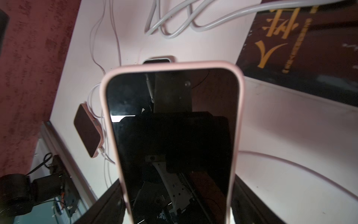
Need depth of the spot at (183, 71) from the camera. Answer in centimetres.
6.3 centimetres.
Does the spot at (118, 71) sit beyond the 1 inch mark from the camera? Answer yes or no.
Yes.
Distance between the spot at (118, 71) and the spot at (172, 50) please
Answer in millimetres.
195 millimetres.
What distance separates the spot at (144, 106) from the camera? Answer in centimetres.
6.8 centimetres.
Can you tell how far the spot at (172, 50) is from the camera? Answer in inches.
9.2 inches.
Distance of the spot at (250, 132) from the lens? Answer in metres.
0.163 metres.
